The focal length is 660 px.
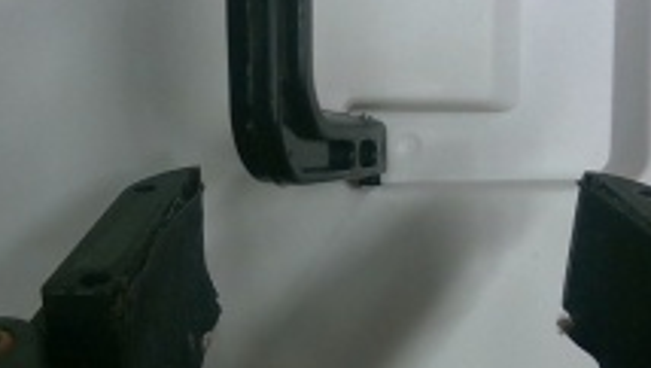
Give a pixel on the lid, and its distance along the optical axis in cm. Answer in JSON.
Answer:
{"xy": [62, 28], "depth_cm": 12.0}

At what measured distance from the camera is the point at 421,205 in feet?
0.42

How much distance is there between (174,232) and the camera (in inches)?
3.37

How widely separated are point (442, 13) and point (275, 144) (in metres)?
0.06

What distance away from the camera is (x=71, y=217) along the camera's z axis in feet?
0.40

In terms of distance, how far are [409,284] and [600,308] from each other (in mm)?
44

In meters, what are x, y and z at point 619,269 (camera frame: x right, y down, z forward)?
(0.039, 0.011, 0.087)

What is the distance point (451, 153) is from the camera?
0.13 metres

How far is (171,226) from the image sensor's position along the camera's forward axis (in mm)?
85

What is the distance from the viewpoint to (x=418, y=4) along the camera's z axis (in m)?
0.13

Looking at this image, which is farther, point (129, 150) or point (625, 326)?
point (129, 150)

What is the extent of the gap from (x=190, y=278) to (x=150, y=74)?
4.8cm

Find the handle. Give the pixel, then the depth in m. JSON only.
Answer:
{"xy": [278, 16], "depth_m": 0.080}

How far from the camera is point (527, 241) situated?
13.1 centimetres

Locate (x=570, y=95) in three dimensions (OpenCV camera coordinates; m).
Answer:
(0.049, -0.018, 0.132)

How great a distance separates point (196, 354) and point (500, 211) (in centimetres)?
6.7

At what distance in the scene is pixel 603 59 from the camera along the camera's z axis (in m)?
0.13
